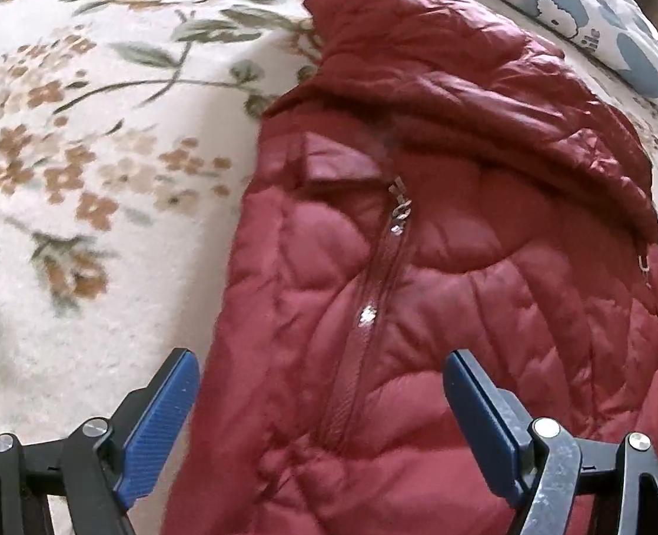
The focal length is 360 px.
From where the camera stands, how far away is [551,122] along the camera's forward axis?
0.23m

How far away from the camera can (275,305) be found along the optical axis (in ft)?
0.47

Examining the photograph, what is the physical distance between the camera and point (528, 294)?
0.20 metres

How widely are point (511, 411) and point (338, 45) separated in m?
0.26

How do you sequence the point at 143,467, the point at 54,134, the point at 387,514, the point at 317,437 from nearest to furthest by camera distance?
the point at 143,467
the point at 387,514
the point at 317,437
the point at 54,134

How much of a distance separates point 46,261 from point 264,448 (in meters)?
0.16

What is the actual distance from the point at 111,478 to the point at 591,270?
0.31 meters

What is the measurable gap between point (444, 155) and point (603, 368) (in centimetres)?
18.9

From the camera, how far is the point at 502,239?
212 millimetres

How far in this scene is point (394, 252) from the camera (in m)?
0.19

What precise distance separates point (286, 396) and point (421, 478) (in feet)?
0.21

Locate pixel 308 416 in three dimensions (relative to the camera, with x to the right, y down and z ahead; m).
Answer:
(-0.008, 0.060, 0.136)

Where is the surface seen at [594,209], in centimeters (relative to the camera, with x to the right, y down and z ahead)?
(24.5, -5.1, 26.6)

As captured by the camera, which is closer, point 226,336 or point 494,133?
point 226,336

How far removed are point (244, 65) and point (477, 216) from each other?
230mm

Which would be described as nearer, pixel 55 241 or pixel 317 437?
pixel 317 437

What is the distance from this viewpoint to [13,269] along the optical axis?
15.3 cm

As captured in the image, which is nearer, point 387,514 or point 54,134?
point 387,514

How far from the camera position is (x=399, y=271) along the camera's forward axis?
18.6 centimetres

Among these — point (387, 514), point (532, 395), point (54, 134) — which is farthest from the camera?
point (54, 134)

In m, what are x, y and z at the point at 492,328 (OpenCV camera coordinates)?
(0.087, 0.033, 0.178)

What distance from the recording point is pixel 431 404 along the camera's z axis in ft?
0.50

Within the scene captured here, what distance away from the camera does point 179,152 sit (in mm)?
222
